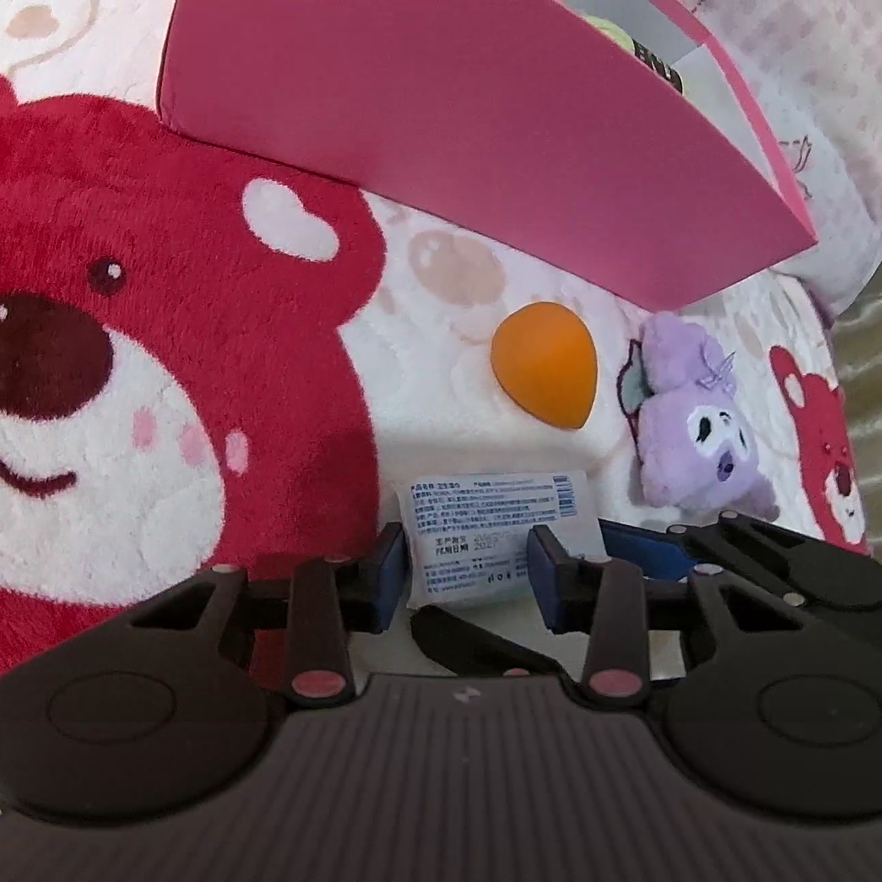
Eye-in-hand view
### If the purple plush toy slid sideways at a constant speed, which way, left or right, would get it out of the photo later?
left

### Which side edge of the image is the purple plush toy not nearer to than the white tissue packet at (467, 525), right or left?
left

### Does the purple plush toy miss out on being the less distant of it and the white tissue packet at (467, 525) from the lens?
yes

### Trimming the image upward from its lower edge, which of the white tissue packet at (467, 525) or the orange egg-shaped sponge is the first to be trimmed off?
the white tissue packet

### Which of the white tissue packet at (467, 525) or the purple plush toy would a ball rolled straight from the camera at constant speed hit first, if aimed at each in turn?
the white tissue packet

